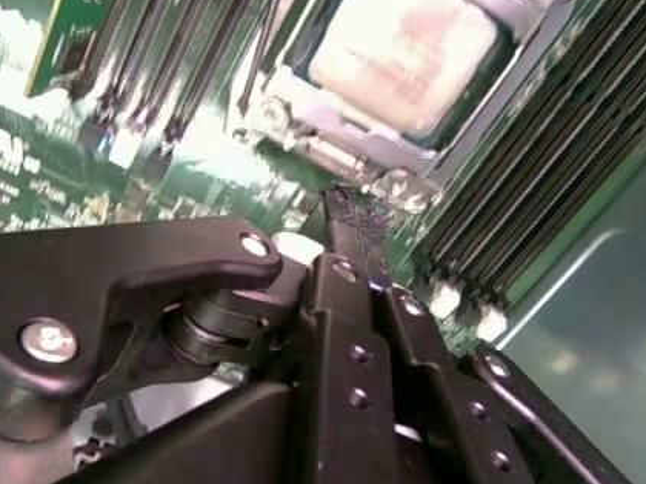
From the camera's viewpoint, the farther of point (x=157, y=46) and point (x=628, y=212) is point (x=628, y=212).
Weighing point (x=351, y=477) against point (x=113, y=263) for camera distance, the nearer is point (x=351, y=477).
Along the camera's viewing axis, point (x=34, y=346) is 6.7 cm out.
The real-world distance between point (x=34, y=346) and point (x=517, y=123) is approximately 16.6 cm.
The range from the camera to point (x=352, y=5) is 17.0 cm.
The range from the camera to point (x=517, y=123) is 19.5 cm.
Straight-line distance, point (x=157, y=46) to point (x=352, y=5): 5.7 cm.
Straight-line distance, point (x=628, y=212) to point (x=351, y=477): 17.2 cm.
